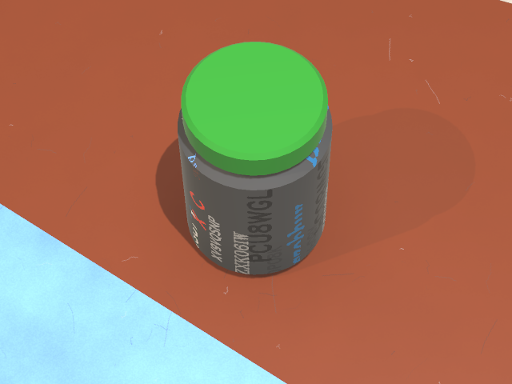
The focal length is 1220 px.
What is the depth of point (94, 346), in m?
0.541
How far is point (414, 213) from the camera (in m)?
0.576
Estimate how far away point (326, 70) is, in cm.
62.1
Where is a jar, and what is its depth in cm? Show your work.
Pixel: (255, 156)
Edge pixels: (181, 158), (330, 158)
Apparent size = 330 - 181 = 149 px
True size: about 6.2 cm
Depth = focal length * true size / apparent size = 1220 * 6.2 / 149 = 50.8 cm
